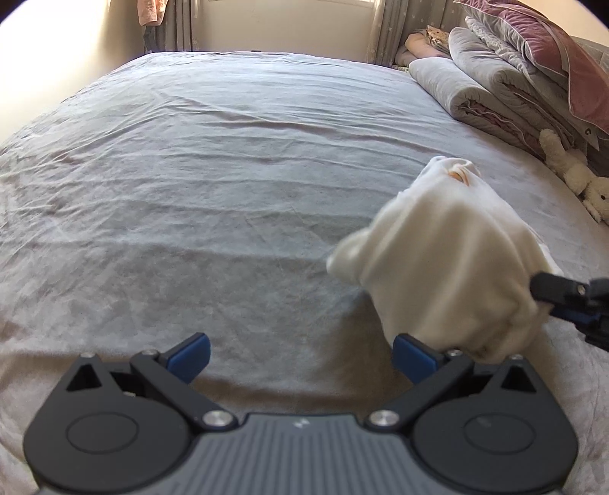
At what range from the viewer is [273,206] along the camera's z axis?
27.7 cm

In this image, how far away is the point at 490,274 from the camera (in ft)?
0.414

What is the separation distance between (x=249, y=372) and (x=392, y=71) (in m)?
1.388

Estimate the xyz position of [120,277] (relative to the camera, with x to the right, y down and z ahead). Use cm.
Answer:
(-14.8, 0.7, 20.1)

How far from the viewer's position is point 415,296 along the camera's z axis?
15.1 cm

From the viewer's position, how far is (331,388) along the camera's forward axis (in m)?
0.167

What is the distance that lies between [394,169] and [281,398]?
0.327 metres

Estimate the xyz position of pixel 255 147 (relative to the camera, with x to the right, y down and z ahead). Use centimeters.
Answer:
(-6.2, -16.7, 36.3)

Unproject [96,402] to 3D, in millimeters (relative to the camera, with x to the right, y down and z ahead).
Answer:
(-55, 36, 56)

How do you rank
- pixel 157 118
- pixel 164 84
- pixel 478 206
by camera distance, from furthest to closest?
1. pixel 164 84
2. pixel 157 118
3. pixel 478 206

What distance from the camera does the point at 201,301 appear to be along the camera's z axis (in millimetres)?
198

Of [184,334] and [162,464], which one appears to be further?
[184,334]

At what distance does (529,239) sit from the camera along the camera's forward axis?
129 millimetres

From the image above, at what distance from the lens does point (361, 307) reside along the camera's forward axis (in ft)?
0.690

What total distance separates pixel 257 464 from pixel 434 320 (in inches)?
4.94

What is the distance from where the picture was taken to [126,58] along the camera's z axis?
1456 mm

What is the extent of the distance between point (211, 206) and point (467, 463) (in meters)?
0.281

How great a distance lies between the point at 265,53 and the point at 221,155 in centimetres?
112.1

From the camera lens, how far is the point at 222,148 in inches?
13.97

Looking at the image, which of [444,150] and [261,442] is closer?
[261,442]

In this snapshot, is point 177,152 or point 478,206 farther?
point 177,152

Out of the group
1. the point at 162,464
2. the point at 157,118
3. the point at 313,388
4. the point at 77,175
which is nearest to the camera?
the point at 162,464

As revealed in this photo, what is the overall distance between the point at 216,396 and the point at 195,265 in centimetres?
10.8
